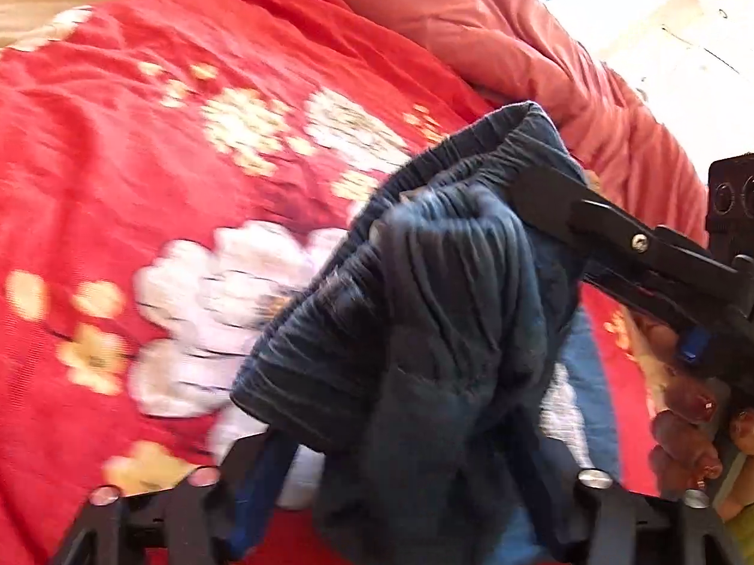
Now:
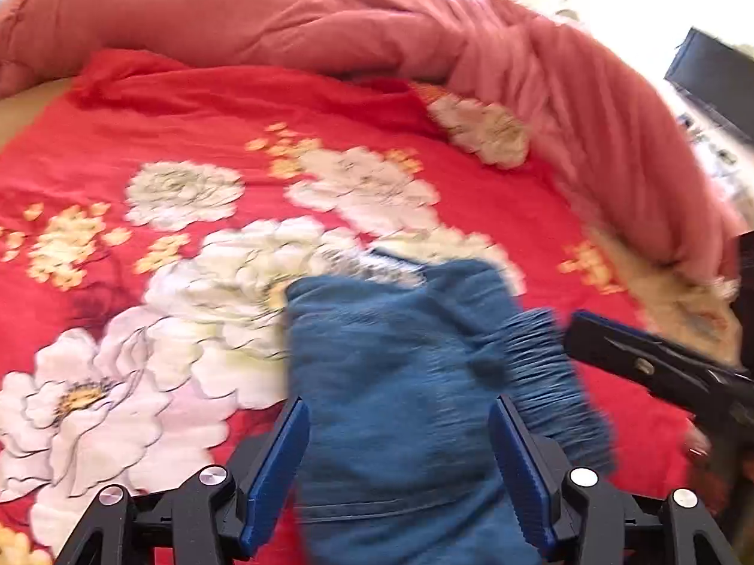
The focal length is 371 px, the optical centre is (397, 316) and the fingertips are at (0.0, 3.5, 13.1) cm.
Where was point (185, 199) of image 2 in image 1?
[363, 142]
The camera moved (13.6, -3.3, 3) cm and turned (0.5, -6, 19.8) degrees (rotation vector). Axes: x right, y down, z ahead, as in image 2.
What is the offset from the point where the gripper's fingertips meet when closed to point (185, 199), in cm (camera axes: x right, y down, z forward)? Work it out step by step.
In image 1: (363, 142)
Lens distortion: too large to triangulate
Depth by eye ≈ 27.0 cm
Right of the camera ≈ -18.2 cm
Down from the camera ≈ -10.1 cm
Offset = (right, down, depth) - fingertips = (-18.2, -10.1, 27.0) - (0.0, 3.5, 13.1) = (-18.2, -13.6, 13.9) cm
Between the fingers? no
